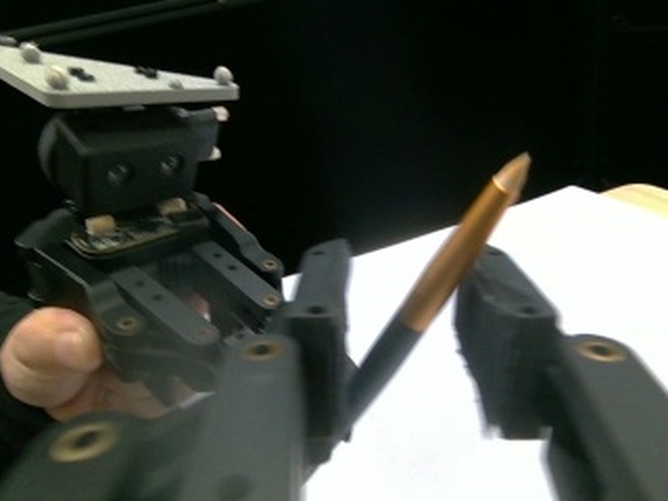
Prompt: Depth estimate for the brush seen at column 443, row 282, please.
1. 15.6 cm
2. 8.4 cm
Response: 2.

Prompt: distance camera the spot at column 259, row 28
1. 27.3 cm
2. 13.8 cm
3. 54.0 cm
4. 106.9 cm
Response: 4.

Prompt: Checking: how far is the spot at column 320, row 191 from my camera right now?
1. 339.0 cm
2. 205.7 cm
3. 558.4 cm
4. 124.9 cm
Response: 4.

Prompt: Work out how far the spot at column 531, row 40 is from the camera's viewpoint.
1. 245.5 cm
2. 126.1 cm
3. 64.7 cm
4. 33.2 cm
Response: 2.

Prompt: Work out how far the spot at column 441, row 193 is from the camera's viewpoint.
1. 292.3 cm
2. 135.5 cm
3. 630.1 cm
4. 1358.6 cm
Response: 2.

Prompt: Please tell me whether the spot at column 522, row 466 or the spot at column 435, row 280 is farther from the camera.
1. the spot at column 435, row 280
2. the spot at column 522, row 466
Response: 2.

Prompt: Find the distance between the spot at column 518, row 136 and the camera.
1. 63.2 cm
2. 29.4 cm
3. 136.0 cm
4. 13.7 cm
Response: 3.

